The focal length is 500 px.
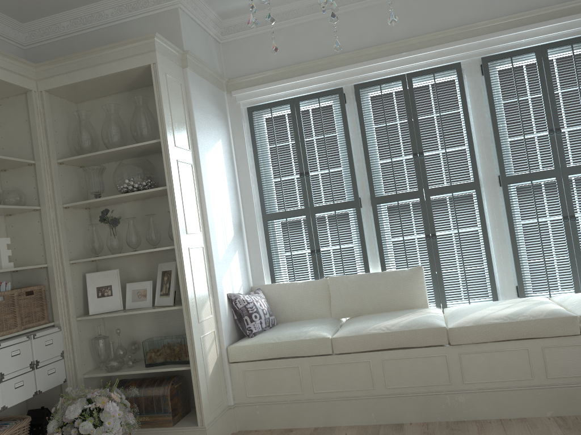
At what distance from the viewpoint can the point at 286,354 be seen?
3.58 meters

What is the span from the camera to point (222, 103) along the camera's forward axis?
437 cm

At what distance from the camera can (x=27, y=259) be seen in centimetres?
359

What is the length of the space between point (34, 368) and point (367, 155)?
9.45 feet

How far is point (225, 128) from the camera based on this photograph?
436 cm

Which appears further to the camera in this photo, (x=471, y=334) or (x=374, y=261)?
(x=374, y=261)

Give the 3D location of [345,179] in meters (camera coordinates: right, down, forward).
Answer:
(0.47, -0.32, 4.31)

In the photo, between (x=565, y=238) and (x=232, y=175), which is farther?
(x=232, y=175)

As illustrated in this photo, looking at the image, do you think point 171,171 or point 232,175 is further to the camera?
point 232,175

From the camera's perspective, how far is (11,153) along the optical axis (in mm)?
3632

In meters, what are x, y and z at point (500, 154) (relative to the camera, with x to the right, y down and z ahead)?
(1.64, -0.49, 3.93)

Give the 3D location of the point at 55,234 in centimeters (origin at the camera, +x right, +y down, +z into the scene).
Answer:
(-166, 12, 356)

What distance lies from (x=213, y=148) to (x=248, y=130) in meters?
0.60

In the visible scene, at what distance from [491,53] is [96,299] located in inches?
140

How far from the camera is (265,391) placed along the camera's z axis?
3620 mm

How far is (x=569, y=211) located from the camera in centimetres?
381

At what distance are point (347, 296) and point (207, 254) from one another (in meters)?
1.19

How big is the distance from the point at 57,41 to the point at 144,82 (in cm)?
94

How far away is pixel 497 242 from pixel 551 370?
1132 mm

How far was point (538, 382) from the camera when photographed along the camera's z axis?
10.4 feet

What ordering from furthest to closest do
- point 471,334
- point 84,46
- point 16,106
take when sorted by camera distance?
point 84,46, point 16,106, point 471,334

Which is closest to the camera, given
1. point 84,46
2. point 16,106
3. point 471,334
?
point 471,334

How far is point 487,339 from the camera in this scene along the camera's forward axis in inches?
127
